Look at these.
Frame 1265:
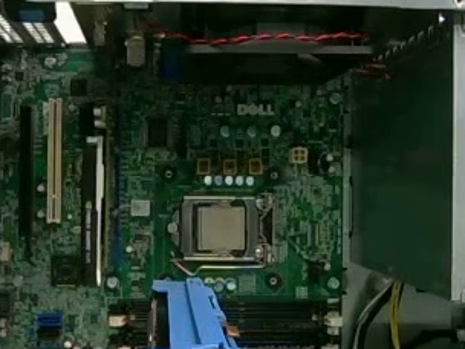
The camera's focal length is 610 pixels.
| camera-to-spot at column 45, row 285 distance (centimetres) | 41.1 |
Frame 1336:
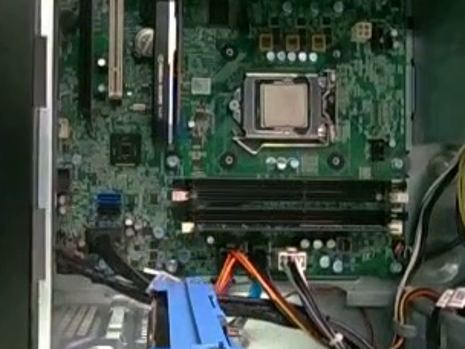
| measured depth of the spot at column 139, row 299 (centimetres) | 35.8 |
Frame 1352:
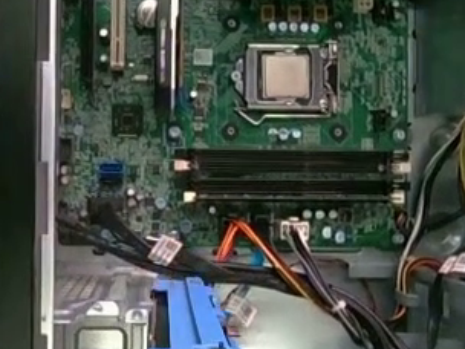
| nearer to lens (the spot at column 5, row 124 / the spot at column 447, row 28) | spot at column 5, row 124 |
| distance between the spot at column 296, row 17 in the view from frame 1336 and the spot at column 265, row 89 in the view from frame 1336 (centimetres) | 5.6 |
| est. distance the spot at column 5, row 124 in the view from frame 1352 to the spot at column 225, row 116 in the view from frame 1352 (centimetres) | 19.4 |
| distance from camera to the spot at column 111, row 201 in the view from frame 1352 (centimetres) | 40.6 |
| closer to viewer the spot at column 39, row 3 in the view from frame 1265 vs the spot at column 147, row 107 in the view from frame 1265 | spot at column 39, row 3 in the view from frame 1265 |
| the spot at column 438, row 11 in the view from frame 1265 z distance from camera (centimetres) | 30.1 |
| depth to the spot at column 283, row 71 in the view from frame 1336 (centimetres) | 42.8 |
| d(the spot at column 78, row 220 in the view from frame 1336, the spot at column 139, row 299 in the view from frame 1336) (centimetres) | 8.1 |
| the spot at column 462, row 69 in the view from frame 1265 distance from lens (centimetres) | 30.5 |
